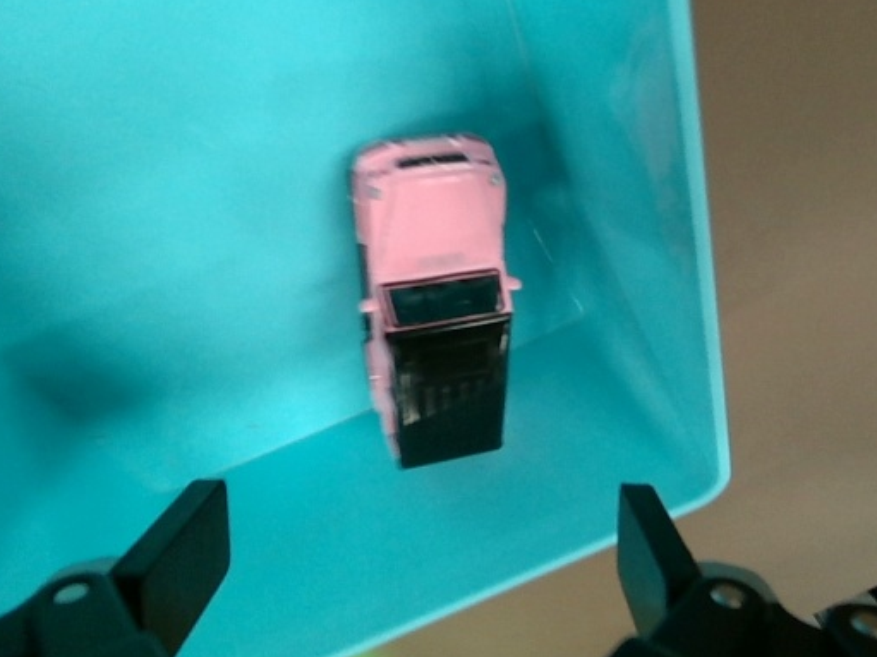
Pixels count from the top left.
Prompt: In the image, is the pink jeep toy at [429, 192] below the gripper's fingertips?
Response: No.

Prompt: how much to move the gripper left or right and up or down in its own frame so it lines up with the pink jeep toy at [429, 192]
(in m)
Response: Shift 0.002 metres to the left and 0.074 metres up.

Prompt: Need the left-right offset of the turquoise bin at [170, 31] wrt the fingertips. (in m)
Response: Estimate: 0.077 metres to the left.

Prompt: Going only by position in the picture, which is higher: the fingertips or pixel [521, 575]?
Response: In the picture, the fingertips appear higher than pixel [521, 575].

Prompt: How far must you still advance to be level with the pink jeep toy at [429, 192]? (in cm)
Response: 4.8 centimetres.

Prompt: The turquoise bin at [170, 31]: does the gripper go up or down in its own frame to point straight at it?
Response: It's up.

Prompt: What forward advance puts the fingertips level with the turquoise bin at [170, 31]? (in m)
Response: Approximately 0.042 metres.

